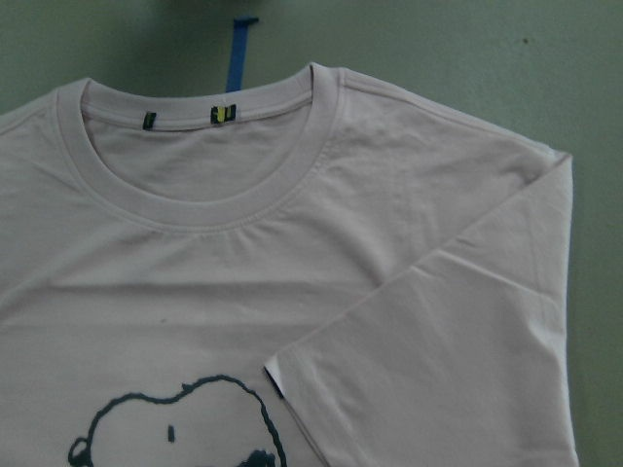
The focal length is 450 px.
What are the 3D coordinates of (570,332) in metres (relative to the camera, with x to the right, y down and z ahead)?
(0.138, 0.054, 0.240)

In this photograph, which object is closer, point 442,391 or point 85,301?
point 442,391

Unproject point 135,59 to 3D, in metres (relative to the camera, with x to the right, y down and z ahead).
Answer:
(-0.122, -0.119, 0.310)

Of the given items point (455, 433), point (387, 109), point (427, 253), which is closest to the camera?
point (455, 433)

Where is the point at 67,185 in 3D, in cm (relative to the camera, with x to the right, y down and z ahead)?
(-15.8, -3.0, 28.9)

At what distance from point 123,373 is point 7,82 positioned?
0.223 m

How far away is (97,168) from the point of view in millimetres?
290

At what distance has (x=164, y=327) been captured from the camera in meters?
0.260

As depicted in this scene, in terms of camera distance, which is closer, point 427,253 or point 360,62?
point 427,253

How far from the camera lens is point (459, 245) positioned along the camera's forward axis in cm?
25.5

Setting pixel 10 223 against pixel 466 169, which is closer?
pixel 466 169

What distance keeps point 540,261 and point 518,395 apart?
0.239 feet

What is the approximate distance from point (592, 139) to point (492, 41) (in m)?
0.087

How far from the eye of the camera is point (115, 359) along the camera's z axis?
10.16 inches

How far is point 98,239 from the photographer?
0.912 ft

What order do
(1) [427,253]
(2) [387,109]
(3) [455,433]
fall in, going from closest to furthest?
(3) [455,433] → (1) [427,253] → (2) [387,109]

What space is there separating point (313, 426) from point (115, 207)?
6.98 inches

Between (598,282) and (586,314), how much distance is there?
0.063 feet

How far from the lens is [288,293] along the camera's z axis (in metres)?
0.258

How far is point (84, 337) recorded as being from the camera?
0.863ft

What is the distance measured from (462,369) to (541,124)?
153 millimetres

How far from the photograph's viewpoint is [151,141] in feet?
0.957

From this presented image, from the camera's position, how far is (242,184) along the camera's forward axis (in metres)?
0.278
